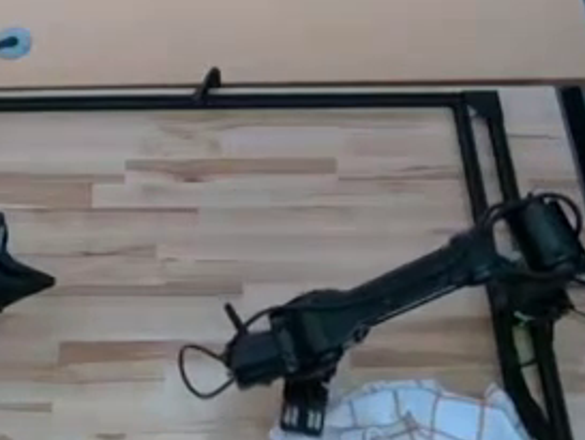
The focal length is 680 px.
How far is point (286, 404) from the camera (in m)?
0.871
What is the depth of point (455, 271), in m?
0.669
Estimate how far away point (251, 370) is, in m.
0.790
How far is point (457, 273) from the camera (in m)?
0.667
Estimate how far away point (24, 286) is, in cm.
87.3
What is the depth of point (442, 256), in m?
0.679
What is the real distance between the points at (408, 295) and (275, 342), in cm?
17.3
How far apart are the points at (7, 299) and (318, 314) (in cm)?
40.5
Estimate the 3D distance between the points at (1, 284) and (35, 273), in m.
0.048
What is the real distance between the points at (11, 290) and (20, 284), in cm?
2.2
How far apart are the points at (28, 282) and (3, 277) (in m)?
0.033
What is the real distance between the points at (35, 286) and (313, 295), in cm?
36.4
